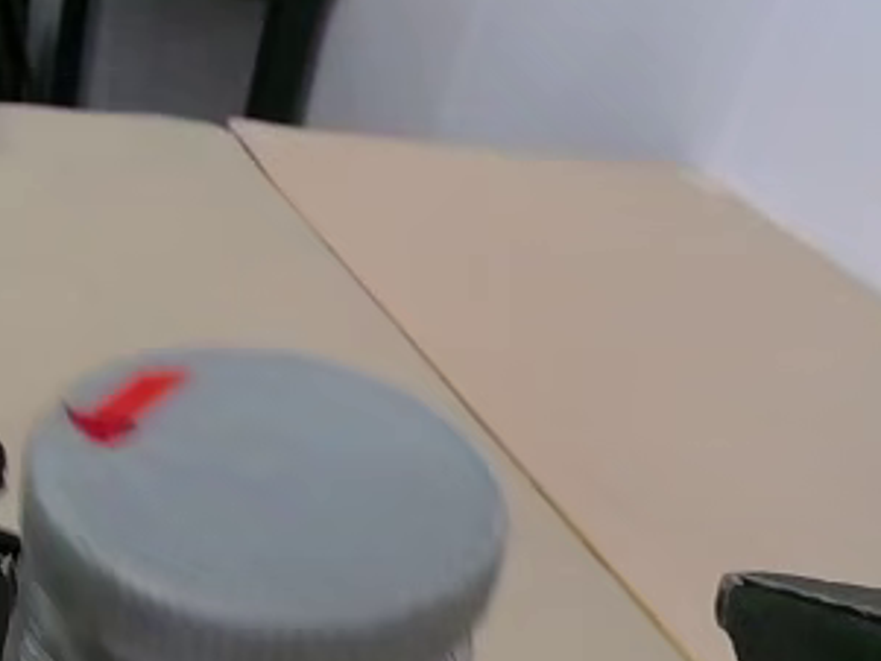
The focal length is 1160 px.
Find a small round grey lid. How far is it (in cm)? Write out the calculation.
Position in the image: (238, 516)
Edge pixels: (25, 504), (504, 534)
Size in the image = √((504 − 25)² + (534 − 504)²) = 480 px
Physical size ≈ 4.8 cm
Distance from the camera = focal length × physical size ÷ size in the image = 1160 × 4.8 ÷ 480 = 11.6 cm
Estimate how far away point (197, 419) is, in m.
0.126
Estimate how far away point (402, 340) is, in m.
0.527
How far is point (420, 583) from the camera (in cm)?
11.0
